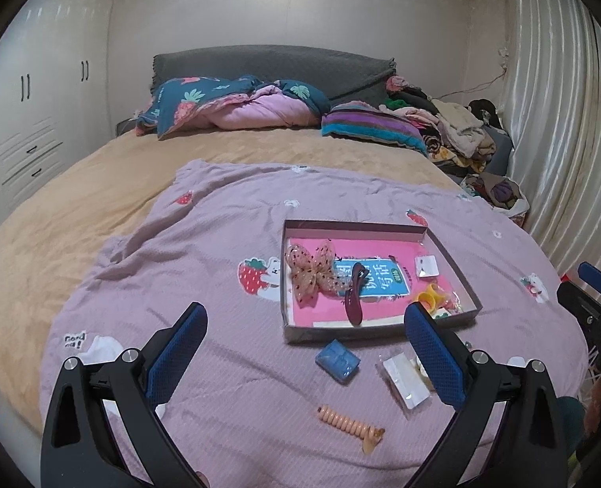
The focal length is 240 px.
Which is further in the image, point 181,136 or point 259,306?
point 181,136

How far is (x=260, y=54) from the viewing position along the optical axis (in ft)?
5.110

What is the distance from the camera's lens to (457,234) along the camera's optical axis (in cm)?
50.6

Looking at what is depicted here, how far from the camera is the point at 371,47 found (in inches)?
62.12

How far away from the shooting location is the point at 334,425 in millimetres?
200

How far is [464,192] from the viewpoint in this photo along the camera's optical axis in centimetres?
78.8

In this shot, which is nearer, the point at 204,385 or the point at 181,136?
the point at 204,385

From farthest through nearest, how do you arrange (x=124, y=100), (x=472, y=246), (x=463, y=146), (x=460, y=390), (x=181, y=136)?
(x=124, y=100)
(x=463, y=146)
(x=181, y=136)
(x=472, y=246)
(x=460, y=390)

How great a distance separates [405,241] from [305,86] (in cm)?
112.2

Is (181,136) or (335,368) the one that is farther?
(181,136)

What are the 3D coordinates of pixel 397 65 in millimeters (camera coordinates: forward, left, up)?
(1646, -882, 1633)

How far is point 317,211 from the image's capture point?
52.2cm

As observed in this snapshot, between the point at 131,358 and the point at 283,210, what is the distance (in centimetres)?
46.6

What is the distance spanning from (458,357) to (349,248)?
0.379 metres

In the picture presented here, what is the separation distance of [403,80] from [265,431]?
2286mm

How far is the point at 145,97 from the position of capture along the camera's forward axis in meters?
1.733

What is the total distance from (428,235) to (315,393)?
0.383 meters

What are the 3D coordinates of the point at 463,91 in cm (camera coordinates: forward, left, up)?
(162.9, -159.7, 149.7)

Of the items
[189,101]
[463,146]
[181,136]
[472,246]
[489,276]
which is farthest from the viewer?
[463,146]

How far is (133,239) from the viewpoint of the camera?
35.2 centimetres

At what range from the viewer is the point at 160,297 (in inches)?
12.17

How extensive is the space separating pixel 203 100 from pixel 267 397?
50.09 inches

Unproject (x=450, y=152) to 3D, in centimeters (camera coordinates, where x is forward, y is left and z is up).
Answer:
(147.1, -111.6, 68.1)
